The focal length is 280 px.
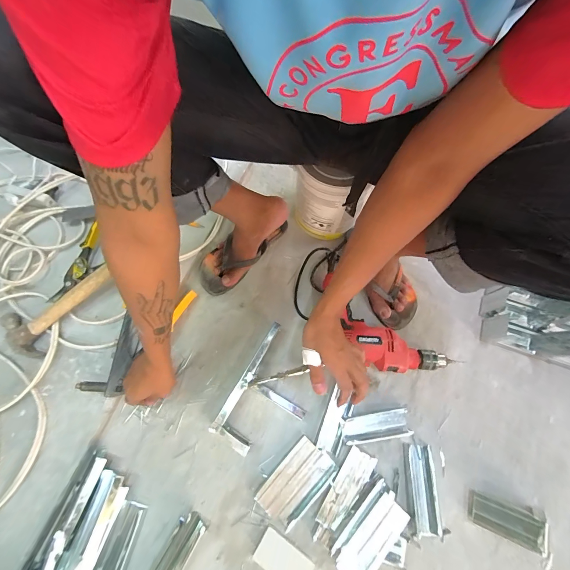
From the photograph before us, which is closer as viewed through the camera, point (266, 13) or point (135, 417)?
point (266, 13)

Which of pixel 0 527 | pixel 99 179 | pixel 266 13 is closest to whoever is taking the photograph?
pixel 266 13

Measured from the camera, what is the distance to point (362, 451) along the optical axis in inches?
20.92

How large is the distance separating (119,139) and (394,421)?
24.02 inches

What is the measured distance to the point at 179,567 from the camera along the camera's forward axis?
455mm

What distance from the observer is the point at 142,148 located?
25.0 centimetres

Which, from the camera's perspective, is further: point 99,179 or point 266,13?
point 99,179

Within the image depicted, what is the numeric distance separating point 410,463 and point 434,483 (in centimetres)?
5.1

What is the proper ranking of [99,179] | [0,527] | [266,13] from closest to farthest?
[266,13]
[99,179]
[0,527]

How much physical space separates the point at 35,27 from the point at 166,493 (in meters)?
0.648

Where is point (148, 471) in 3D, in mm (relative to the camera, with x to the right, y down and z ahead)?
(-256, 349, 532)

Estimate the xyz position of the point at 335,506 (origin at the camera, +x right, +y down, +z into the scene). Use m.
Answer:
(0.090, 0.392, 0.500)

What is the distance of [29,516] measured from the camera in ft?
1.576

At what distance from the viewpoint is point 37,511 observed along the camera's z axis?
0.484 meters

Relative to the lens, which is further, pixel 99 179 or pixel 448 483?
pixel 448 483

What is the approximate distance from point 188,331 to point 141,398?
172 millimetres

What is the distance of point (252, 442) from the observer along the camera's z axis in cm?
54.8

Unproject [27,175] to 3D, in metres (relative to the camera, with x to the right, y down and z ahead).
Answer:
(-0.651, -0.276, 0.718)

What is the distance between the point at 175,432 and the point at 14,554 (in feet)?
0.935

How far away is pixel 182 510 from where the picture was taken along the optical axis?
0.513 m

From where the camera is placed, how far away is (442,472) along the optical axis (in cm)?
52.9

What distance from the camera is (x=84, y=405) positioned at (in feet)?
1.794

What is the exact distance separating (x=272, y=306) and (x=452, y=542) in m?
0.532
